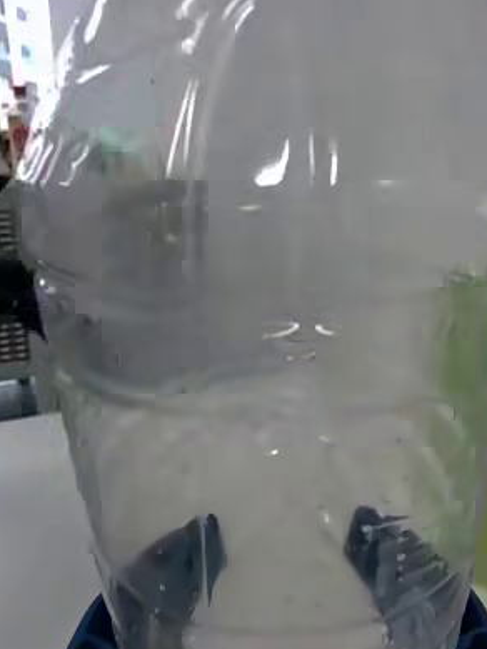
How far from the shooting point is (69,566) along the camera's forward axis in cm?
53.6

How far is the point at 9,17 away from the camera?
2456 mm

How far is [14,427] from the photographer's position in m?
0.850

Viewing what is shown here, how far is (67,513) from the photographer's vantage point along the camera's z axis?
2.040 ft

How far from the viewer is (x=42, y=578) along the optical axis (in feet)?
1.703
